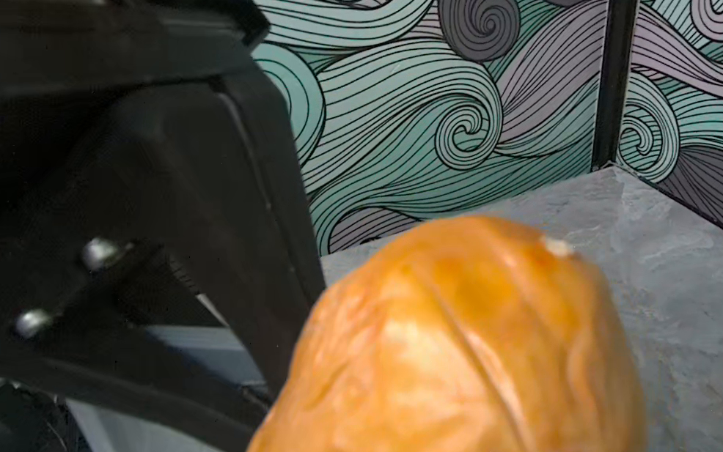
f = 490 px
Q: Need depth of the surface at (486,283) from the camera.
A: 0.064 m
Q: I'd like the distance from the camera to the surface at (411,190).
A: 0.741 m
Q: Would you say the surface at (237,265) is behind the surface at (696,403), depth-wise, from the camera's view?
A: no
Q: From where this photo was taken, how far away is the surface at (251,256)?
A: 0.085 m
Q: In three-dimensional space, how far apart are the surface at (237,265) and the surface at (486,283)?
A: 0.042 m
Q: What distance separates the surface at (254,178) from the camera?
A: 0.086 m
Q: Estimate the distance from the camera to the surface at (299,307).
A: 0.092 m
